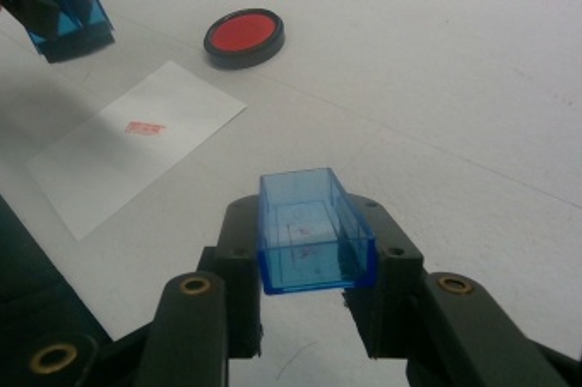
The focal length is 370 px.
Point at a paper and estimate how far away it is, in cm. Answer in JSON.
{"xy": [93, 170], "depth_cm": 27.0}
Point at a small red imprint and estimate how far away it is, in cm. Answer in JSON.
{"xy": [146, 129], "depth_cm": 28.4}
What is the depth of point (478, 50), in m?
0.260
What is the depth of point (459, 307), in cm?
6.5
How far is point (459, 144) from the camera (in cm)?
21.8
